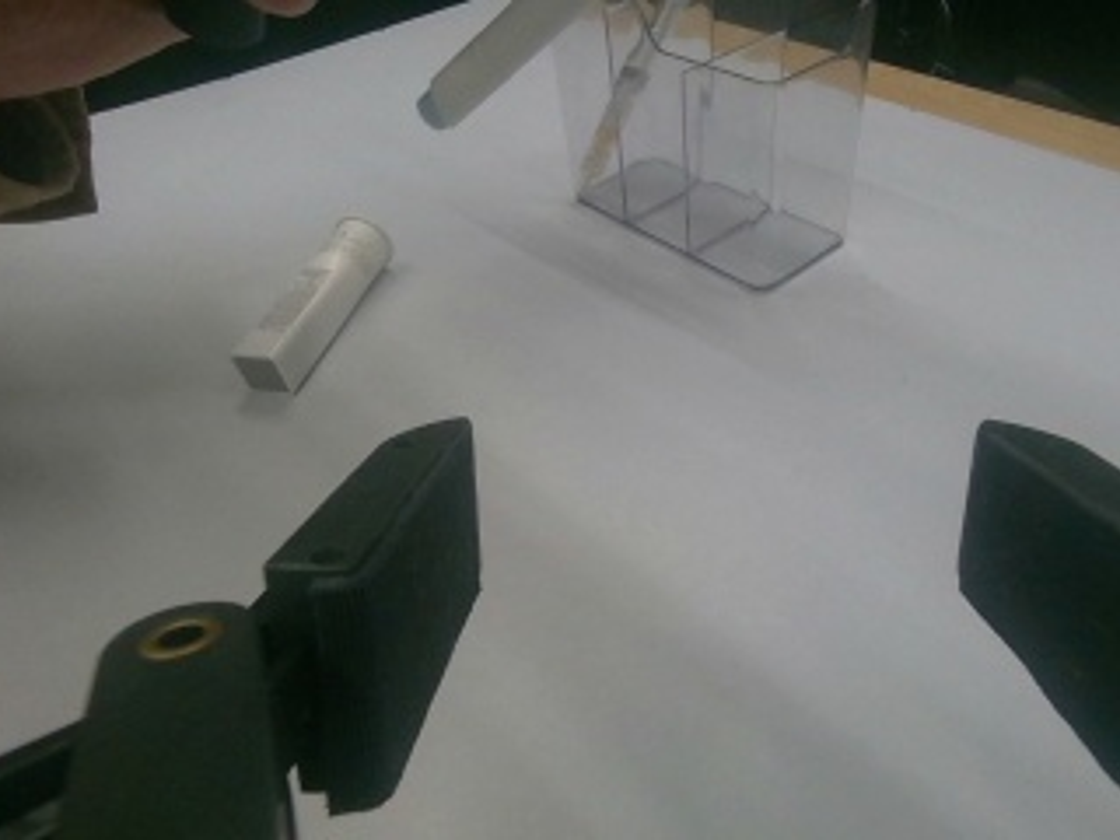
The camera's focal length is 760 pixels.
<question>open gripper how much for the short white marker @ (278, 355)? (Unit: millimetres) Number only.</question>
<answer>24</answer>
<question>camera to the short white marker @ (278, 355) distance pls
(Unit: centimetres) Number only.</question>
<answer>27.5</answer>
